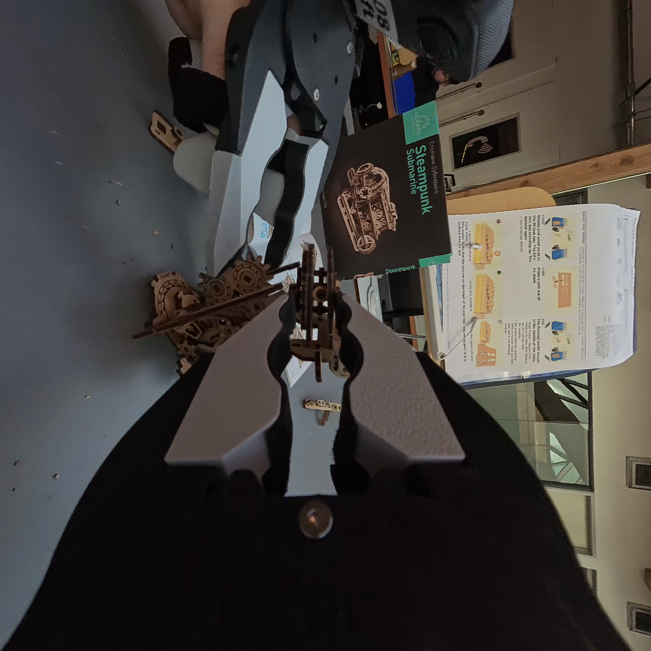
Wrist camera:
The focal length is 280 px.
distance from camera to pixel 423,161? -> Approximately 359 mm.
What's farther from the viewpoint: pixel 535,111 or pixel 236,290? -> Pixel 535,111, I'd say.
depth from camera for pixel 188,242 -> Around 199 mm.
